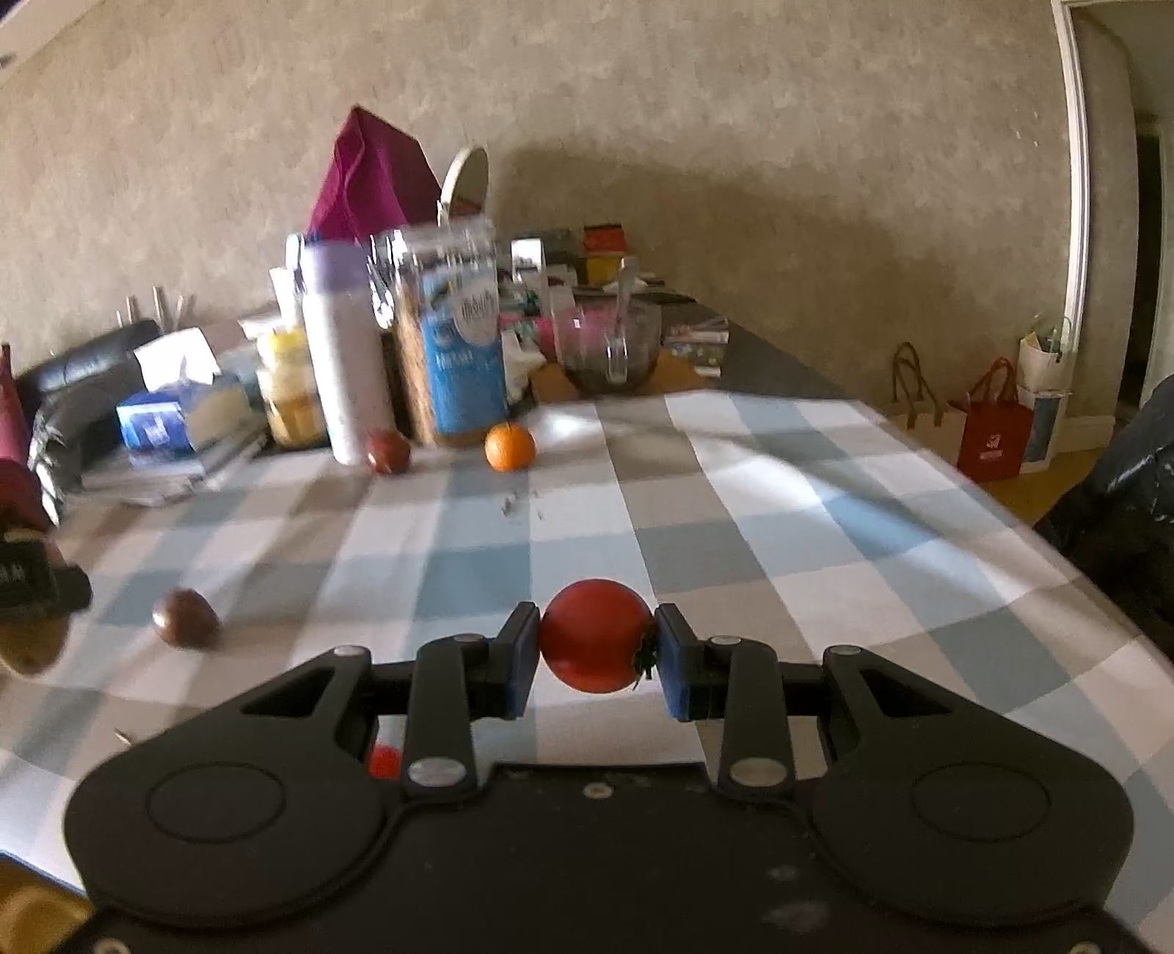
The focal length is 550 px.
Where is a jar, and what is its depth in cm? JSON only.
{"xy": [287, 382], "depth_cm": 46.2}
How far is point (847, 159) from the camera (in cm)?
136.0
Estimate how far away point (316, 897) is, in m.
0.034
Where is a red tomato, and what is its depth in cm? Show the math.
Position in the image: (596, 624)
Endpoints: (580, 690), (607, 581)
Apparent size = √((607 - 580)² + (690 - 581)²) = 112 px
Real size ≈ 2.9 cm
Depth = focal length · real size / apparent size = 550 · 2.9 / 112 = 14.2 cm
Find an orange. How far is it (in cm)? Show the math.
Position in the image: (511, 448)
Endpoints: (485, 450), (534, 442)
Apparent size = √((534 - 485)² + (450 - 442)²) = 50 px
Real size ≈ 3.8 cm
Depth = focal length · real size / apparent size = 550 · 3.8 / 50 = 41.8 cm
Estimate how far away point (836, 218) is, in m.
1.446
